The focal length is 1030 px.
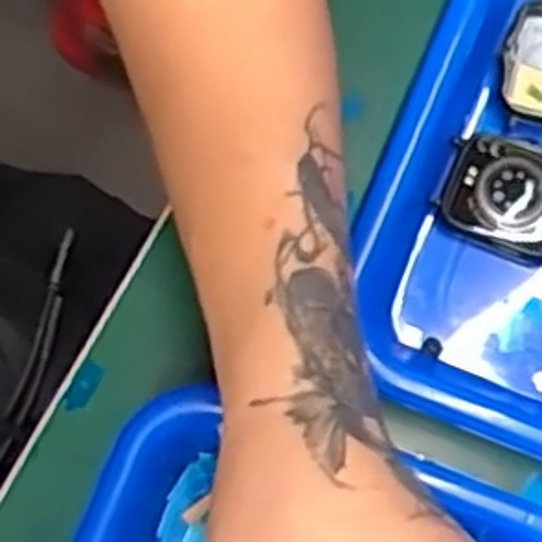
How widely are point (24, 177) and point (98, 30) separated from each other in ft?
1.591

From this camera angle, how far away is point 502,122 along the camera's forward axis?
35.4cm

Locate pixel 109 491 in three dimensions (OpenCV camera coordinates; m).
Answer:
(-0.052, 0.070, 0.325)

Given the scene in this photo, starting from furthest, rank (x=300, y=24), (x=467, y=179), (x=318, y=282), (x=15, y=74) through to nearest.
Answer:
(x=15, y=74), (x=467, y=179), (x=300, y=24), (x=318, y=282)

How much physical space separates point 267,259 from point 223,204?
26mm

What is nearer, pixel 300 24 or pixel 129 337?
pixel 300 24

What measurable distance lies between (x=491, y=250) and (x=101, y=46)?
2.553 feet

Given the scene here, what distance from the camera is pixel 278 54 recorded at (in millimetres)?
305

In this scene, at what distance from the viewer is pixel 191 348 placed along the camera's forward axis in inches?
14.00

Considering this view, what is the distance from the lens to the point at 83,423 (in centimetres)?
34.6

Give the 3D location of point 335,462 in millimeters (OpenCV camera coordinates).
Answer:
(15, 45, 241)

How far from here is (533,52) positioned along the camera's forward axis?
1.195ft

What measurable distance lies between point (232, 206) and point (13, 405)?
8.47 inches

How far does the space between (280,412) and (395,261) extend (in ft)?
0.374

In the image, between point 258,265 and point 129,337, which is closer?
point 258,265

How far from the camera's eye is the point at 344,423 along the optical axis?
25.2cm

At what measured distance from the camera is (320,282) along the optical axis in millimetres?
272

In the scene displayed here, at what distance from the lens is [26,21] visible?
115.5 cm

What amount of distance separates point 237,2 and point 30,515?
0.175 metres

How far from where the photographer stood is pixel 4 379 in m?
0.467

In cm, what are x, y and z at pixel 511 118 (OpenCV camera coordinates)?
(8.2, -5.2, 35.3)

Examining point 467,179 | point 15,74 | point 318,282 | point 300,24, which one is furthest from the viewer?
point 15,74

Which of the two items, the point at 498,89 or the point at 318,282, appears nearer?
the point at 318,282
